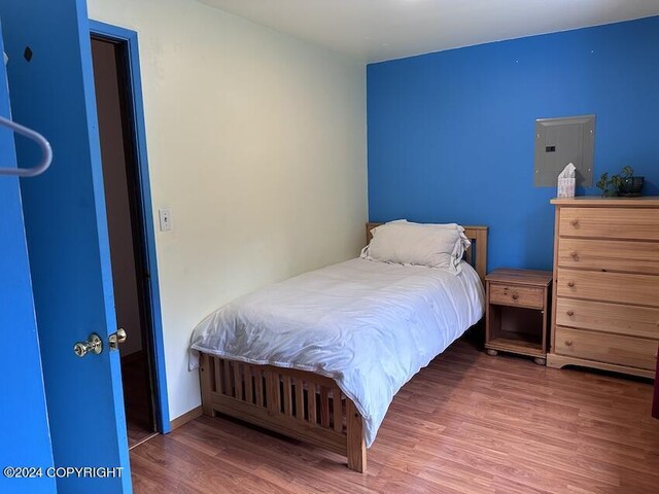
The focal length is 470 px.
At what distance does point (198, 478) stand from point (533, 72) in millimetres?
3362

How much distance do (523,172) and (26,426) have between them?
11.1 ft

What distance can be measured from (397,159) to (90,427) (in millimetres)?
3216

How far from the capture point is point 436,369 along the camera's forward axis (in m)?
3.27

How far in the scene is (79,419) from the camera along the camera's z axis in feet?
4.79

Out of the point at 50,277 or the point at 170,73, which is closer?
the point at 50,277

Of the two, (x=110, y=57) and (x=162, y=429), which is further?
(x=110, y=57)

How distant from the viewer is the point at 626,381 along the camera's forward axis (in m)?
2.98

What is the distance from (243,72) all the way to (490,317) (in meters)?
2.41

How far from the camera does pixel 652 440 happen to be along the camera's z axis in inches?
91.4

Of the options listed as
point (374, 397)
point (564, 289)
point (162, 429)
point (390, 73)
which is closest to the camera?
point (374, 397)

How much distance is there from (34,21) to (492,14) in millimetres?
2539

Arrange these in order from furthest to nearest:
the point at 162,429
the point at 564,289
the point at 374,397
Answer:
the point at 564,289, the point at 162,429, the point at 374,397

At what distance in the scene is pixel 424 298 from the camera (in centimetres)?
284

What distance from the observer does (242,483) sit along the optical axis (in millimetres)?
2109

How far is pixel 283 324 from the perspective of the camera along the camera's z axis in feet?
7.86

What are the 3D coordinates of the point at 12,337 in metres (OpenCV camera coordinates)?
(-0.84, 0.24, 1.25)

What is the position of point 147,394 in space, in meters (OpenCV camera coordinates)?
(-0.98, 0.80, 2.55)

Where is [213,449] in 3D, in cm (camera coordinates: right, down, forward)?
(-59, 103, 239)

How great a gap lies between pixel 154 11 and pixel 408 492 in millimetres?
2541

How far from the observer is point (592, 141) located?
328 cm

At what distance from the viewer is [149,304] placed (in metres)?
2.42
